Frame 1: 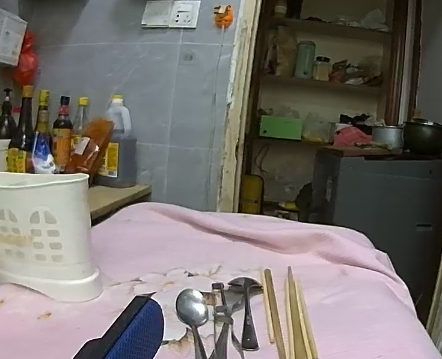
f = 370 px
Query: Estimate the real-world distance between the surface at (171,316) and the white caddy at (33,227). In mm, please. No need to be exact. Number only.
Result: 175
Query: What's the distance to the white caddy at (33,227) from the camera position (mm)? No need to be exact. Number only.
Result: 362
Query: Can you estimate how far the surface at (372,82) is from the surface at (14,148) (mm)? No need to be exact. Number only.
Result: 2024
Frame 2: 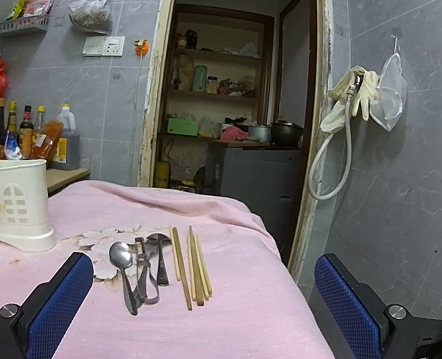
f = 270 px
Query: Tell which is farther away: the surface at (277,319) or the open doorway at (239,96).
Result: open doorway at (239,96)
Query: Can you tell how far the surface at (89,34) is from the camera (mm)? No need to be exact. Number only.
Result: 862
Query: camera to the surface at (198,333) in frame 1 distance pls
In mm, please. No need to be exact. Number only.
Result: 327
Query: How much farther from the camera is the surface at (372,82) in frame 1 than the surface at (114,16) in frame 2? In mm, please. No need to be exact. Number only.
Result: 1269
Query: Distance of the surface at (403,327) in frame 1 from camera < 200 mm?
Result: No
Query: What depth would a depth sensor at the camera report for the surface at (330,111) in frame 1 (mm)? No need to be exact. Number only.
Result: 2238
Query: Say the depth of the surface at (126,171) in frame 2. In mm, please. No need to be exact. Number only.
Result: 998
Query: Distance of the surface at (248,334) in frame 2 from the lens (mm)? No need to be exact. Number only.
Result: 228
